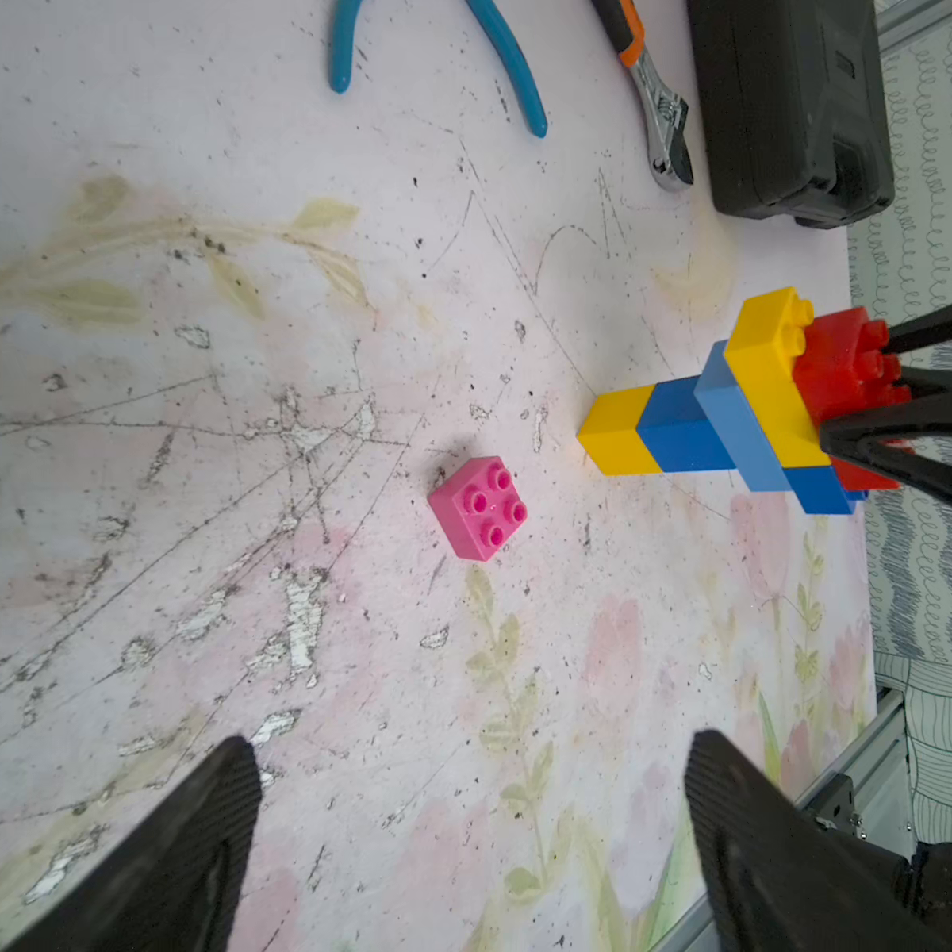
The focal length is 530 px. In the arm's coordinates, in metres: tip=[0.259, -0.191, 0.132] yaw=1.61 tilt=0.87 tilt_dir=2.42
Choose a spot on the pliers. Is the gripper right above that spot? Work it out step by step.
Pliers: at (343, 34)
Spot straight below the gripper: (260, 652)
Gap right in the picture ≈ 0.018 m
Gap up in the picture ≈ 0.220 m
Picture right, in the arm's axes = (cos(yaw), sin(yaw)) = (cos(1.61), sin(1.61)) = (-0.039, 0.999)
Picture up, in the arm's axes = (-sin(yaw), cos(yaw)) = (-0.999, -0.039)
Move = gap right × picture right + gap up × picture up = 0.018 × (-0.039, 0.999) + 0.220 × (-0.999, -0.039) = (-0.220, 0.009) m
Goal = tip + move = (0.259, -0.191) + (-0.220, 0.009) = (0.039, -0.182) m
Length of the move = √((-0.220)² + 0.009²) = 0.220 m
Lined up (within 0.02 m)? 0.220 ≥ 0.02, so no
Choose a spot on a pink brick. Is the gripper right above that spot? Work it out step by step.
Pink brick: at (476, 504)
Spot straight below the gripper: (260, 652)
Gap right in the picture ≈ 0.079 m
Gap up in the picture ≈ 0.049 m
Picture right, in the arm's axes = (cos(yaw), sin(yaw)) = (cos(1.61), sin(1.61)) = (-0.039, 0.999)
Picture up, in the arm's axes = (-sin(yaw), cos(yaw)) = (-0.999, -0.039)
Move = gap right × picture right + gap up × picture up = 0.079 × (-0.039, 0.999) + 0.049 × (-0.999, -0.039) = (-0.052, 0.077) m
Goal = tip + move = (0.259, -0.191) + (-0.052, 0.077) = (0.207, -0.114) m
Length of the move = √((-0.052)² + 0.077²) = 0.093 m
Lined up (within 0.02 m)? 0.093 ≥ 0.02, so no
